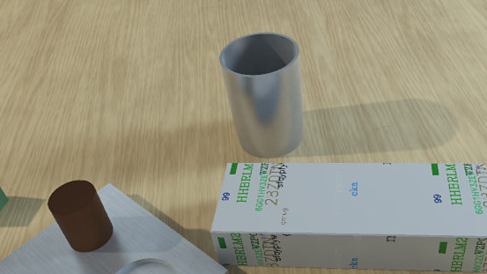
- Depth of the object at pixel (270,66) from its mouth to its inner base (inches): 2.9
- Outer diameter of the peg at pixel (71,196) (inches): 1.2
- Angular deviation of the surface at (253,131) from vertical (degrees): 2
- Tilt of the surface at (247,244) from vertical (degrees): 0
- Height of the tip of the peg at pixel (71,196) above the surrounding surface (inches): 1.5
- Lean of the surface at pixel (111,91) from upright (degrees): 90
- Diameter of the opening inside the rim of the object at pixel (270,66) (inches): 2.1
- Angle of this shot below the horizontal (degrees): 40
